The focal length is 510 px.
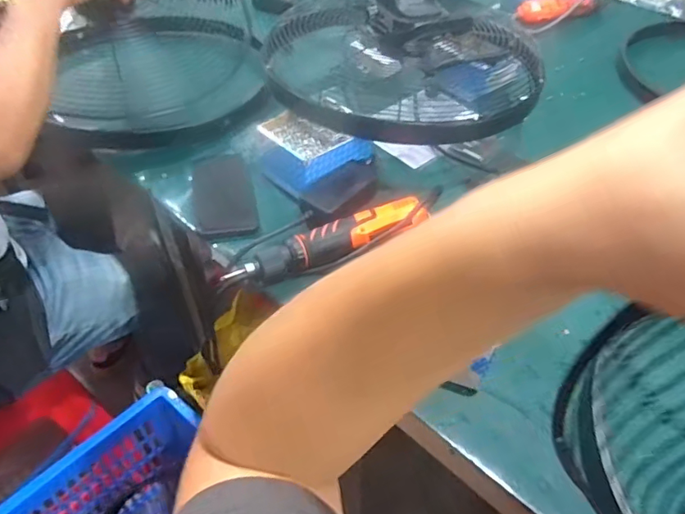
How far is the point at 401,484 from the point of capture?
112.7 centimetres

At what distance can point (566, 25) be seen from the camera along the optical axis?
49.68 inches

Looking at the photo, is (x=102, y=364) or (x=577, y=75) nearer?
(x=577, y=75)

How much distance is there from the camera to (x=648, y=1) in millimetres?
2281

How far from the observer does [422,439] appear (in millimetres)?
517

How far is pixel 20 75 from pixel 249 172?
0.954 ft

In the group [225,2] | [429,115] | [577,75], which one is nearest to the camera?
[429,115]

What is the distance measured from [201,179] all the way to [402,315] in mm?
599

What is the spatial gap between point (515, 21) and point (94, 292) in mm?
1041

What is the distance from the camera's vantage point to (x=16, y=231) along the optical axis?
861mm

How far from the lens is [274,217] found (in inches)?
26.81

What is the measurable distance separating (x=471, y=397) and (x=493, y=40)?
69.2 centimetres

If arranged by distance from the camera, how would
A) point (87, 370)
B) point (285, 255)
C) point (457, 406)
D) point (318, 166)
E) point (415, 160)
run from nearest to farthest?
point (457, 406)
point (285, 255)
point (318, 166)
point (415, 160)
point (87, 370)

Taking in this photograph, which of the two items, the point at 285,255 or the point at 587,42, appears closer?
the point at 285,255

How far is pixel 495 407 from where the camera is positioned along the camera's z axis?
51.2 cm

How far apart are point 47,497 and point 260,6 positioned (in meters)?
1.052

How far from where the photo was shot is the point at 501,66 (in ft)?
2.887

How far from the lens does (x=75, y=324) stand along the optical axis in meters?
0.807

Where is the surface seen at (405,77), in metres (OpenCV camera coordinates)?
(0.115, -0.324, 0.905)

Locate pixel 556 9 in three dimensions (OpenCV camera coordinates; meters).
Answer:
(0.501, -0.578, 1.157)

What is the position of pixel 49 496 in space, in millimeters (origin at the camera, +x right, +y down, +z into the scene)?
(-458, 374, 816)

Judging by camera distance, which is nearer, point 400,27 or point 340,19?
point 400,27

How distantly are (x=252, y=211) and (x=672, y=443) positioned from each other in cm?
56.3
